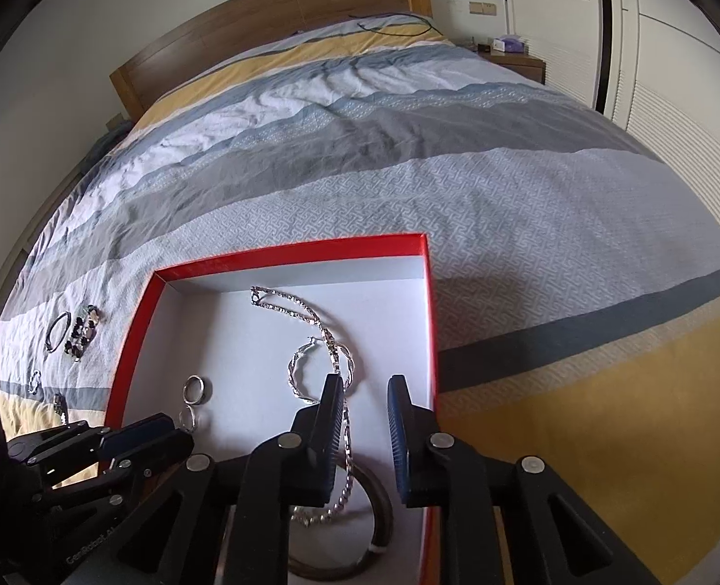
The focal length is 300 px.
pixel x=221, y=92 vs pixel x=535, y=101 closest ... pixel x=535, y=101
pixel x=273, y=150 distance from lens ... 33.8 centimeters
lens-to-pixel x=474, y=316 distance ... 15.8 centimeters
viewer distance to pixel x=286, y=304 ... 19.1 centimeters
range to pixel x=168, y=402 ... 16.9 centimeters
